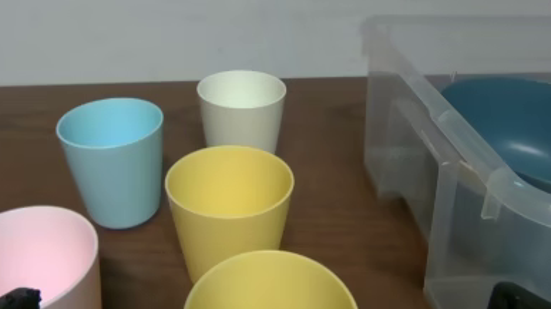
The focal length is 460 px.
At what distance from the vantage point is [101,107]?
0.364 m

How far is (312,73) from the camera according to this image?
629 millimetres

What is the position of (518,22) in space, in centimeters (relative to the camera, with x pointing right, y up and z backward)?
(21.7, 11.9, -41.8)

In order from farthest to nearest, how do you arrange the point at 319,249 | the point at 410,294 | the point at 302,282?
the point at 319,249, the point at 410,294, the point at 302,282

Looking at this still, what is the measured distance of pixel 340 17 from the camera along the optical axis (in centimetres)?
59.2

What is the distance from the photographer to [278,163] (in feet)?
0.974

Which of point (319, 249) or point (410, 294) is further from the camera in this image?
point (319, 249)

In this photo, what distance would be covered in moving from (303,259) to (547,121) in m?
0.281

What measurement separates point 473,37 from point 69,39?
45.9cm

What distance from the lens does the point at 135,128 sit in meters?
0.370

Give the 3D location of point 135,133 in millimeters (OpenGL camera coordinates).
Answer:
(-114, 17, -371)

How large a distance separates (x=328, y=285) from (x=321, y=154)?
9.94 inches

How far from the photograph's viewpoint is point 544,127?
0.395m

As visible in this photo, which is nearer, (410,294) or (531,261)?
(531,261)

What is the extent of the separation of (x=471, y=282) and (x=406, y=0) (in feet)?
1.411

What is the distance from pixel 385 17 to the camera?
1.311 ft

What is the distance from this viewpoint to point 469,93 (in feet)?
1.287

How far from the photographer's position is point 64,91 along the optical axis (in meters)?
0.569

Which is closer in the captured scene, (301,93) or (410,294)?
(410,294)

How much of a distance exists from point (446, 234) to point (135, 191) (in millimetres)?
216

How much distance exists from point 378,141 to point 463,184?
0.166 metres

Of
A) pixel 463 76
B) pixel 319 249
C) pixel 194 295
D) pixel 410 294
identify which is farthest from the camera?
pixel 463 76

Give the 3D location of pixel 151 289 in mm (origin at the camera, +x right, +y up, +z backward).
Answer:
(-84, -91, -311)
